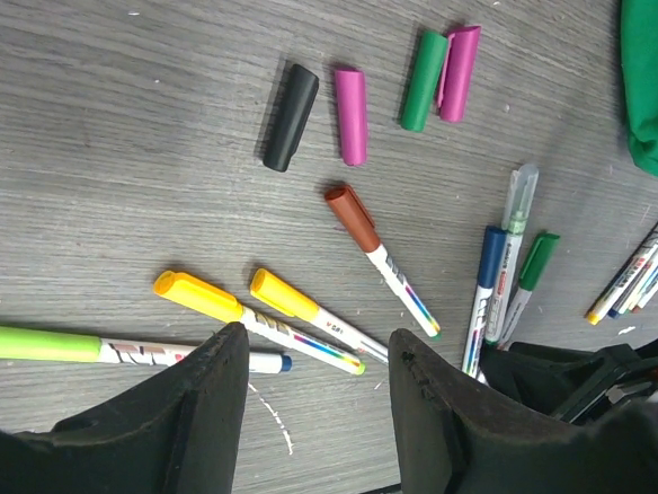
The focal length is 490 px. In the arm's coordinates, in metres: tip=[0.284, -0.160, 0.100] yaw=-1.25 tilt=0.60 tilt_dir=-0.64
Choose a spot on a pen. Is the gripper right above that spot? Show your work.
Pen: pixel (176, 287)
Spot straight below the gripper: (222, 226)
Error right in the picture ~ -0.026 m
Error up in the picture ~ -0.018 m
Picture right, in the arm's axes = (cos(yaw), sin(yaw)) = (cos(-1.25), sin(-1.25)) = (0.315, -0.949)
Picture up, in the arm's axes = (-sin(yaw), cos(yaw)) = (0.949, 0.315)
Move = error right * picture right + error up * picture up = -0.026 * (0.315, -0.949) + (-0.018) * (0.949, 0.315) = (-0.025, 0.019) m
Target = tip + move = (0.284, -0.160) + (-0.025, 0.019) = (0.259, -0.141) m
Distance to move = sqrt((-0.025)**2 + 0.019**2) = 0.031 m
Lined up (within 0.02 m)? 0.031 >= 0.02, so no
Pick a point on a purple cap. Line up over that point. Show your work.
Purple cap: pixel (349, 78)
Spot straight below the gripper: (222, 226)
Error right in the picture ~ 0.054 m
Error up in the picture ~ 0.059 m
Picture right, in the arm's axes = (cos(yaw), sin(yaw)) = (cos(-1.25), sin(-1.25)) = (0.315, -0.949)
Picture up, in the arm's axes = (-sin(yaw), cos(yaw)) = (0.949, 0.315)
Move = error right * picture right + error up * picture up = 0.054 * (0.315, -0.949) + 0.059 * (0.949, 0.315) = (0.073, -0.033) m
Target = tip + move = (0.284, -0.160) + (0.073, -0.033) = (0.357, -0.193) m
Distance to move = sqrt(0.073**2 + (-0.033)**2) = 0.080 m
Already lined up (within 0.02 m)? 0.080 >= 0.02, so no
